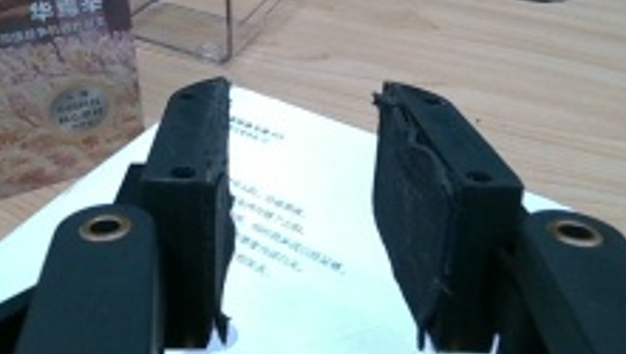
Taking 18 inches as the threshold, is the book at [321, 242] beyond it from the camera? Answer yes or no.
no

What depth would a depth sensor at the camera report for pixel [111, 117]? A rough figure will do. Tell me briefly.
I'd say 10 inches.

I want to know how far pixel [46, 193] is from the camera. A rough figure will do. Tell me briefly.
10 inches or so.

